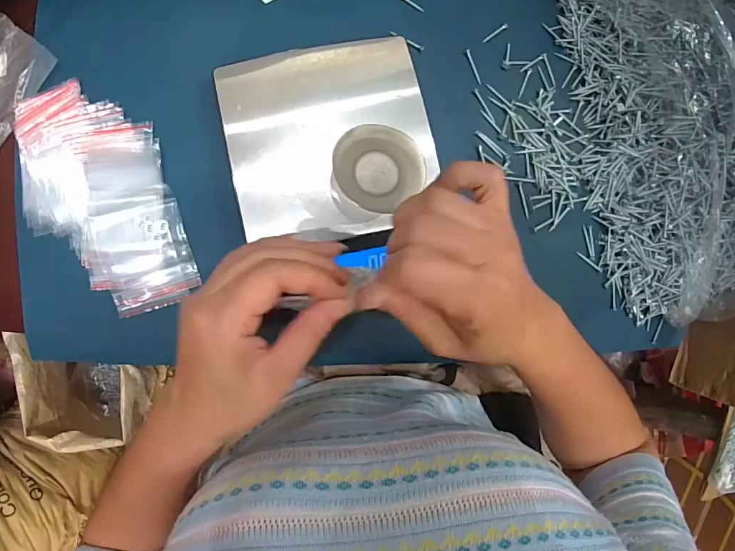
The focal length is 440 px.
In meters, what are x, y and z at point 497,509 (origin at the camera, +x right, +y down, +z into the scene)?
(0.068, 0.114, 0.192)

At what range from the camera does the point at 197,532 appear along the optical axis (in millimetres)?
187

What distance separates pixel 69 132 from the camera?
315 mm

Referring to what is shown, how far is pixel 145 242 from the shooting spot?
34.2 cm

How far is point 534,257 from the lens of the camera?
1.315ft

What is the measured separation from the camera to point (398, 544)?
18.1cm

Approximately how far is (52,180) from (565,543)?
46.7cm

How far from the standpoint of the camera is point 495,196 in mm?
206

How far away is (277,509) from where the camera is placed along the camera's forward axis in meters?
0.191

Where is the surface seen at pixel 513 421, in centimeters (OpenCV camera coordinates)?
(15.5, 14.6, 42.3)

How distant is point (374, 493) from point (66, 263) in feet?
1.094

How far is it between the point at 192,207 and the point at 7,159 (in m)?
0.218

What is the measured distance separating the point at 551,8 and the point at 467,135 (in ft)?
0.636

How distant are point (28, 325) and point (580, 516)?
474 millimetres

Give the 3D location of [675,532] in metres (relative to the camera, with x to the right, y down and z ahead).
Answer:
(0.206, 0.155, 0.195)

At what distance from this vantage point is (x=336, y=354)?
0.387 m

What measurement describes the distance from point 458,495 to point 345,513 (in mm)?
58

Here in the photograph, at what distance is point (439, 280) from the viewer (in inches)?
7.27
